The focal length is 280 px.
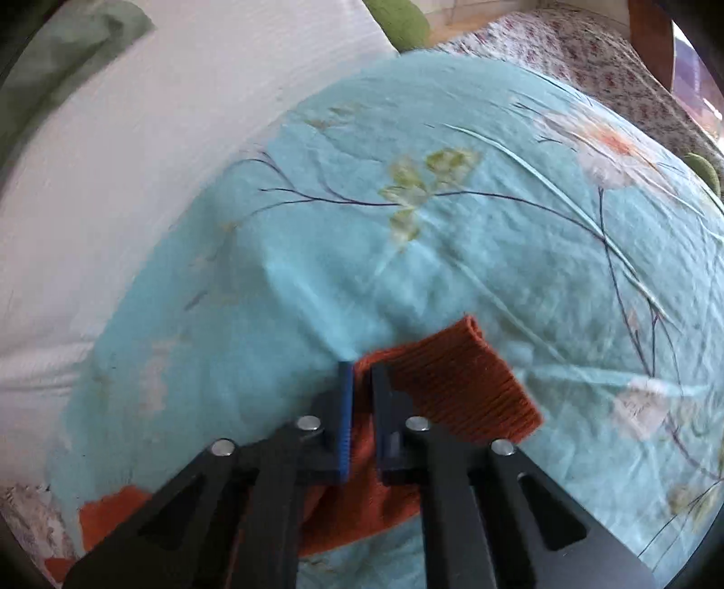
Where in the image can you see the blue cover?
(452,226)

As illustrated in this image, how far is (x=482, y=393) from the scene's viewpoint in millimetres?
101

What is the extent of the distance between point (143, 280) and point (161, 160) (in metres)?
0.129

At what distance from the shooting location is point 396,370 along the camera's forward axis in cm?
12.0

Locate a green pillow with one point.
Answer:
(63,68)

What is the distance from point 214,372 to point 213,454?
0.103m

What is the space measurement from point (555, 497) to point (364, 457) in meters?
0.077

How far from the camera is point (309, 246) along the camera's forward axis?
16.1 cm

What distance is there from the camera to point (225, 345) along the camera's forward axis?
0.156m

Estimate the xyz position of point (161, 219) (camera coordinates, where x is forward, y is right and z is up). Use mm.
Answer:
(234, -212, 85)

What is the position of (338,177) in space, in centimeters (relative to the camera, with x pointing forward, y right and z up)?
(18.2, -1.5, 8.5)

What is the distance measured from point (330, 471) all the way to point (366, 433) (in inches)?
1.75

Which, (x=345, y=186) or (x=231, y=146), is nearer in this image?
(x=345, y=186)

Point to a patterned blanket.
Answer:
(588, 59)

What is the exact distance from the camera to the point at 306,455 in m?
0.068

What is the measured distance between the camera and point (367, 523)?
0.288 ft

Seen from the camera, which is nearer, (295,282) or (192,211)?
(295,282)

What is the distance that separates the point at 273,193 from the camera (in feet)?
0.639

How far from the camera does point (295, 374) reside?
0.134 meters

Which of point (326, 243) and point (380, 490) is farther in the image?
point (326, 243)
